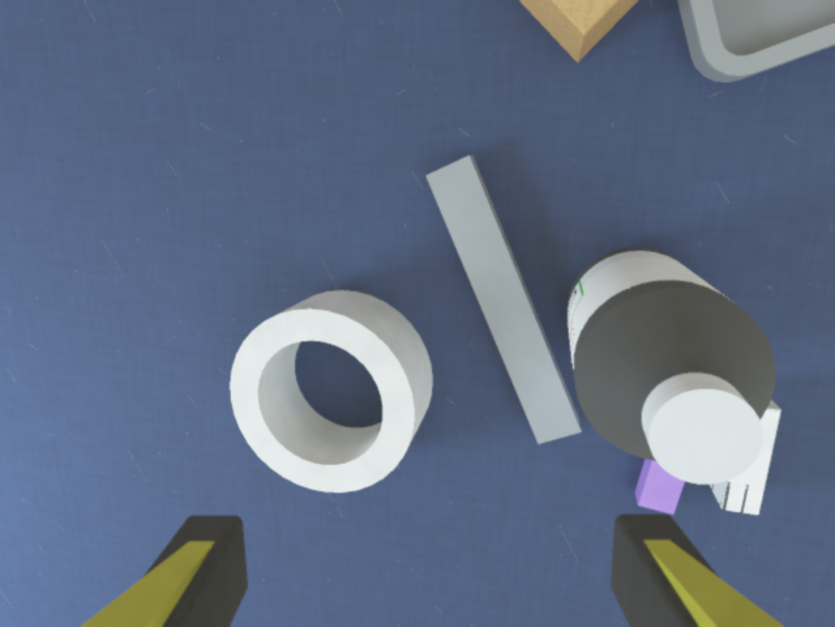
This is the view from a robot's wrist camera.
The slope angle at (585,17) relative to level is 0 deg.
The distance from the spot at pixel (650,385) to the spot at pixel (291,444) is 0.22 meters.
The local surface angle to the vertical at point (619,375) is 35 deg.
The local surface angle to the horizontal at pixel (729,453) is 0 deg.
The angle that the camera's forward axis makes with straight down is 20 deg.
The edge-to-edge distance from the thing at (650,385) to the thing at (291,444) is 0.09 meters.
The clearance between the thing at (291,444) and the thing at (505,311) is 0.04 meters.
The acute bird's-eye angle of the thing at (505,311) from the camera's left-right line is 66 deg.
